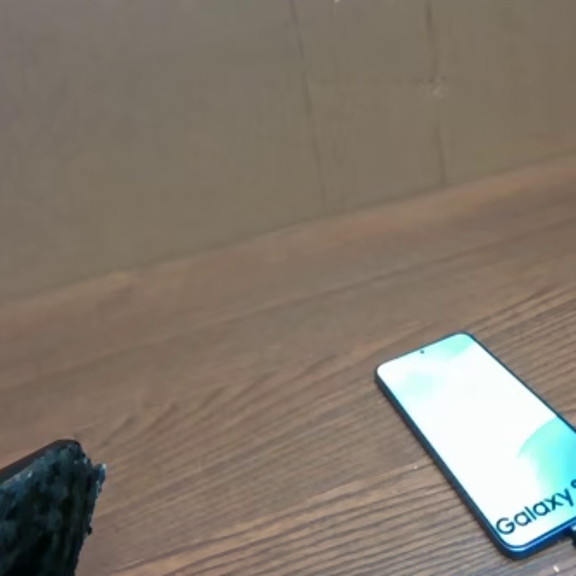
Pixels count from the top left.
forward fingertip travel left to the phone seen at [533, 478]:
13.9 cm
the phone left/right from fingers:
Right: 8.6 cm
